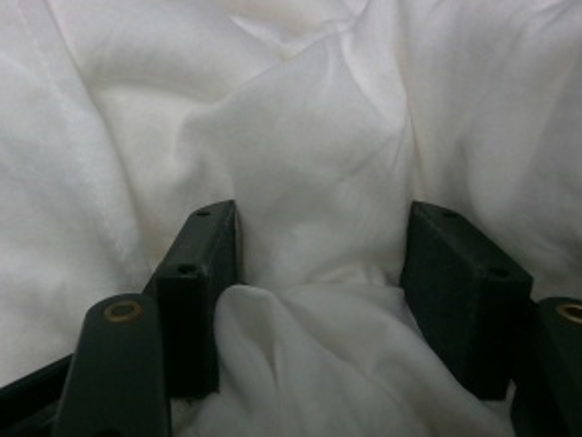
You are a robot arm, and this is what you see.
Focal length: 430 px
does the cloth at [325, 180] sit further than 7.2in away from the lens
No
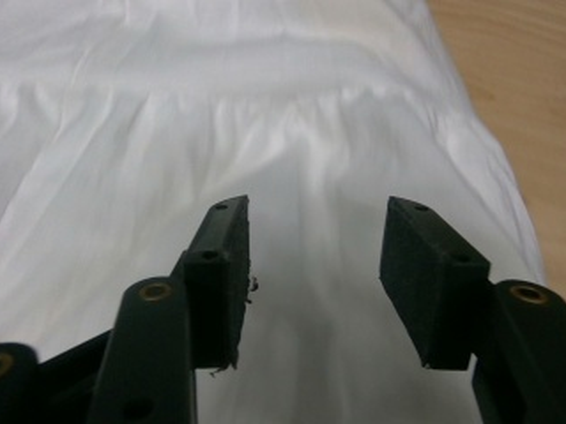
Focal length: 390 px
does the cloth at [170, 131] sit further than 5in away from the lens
Yes
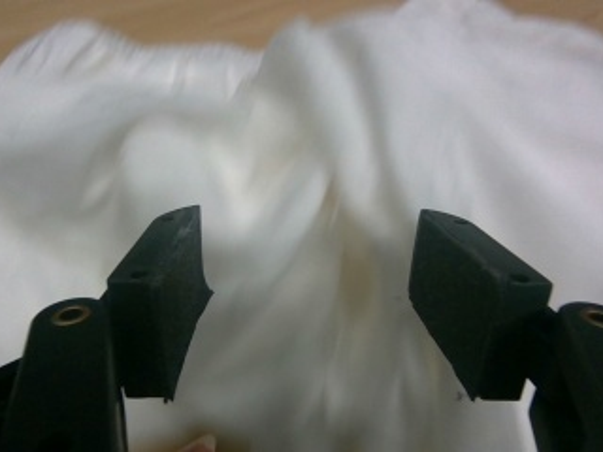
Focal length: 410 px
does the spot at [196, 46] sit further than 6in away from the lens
Yes
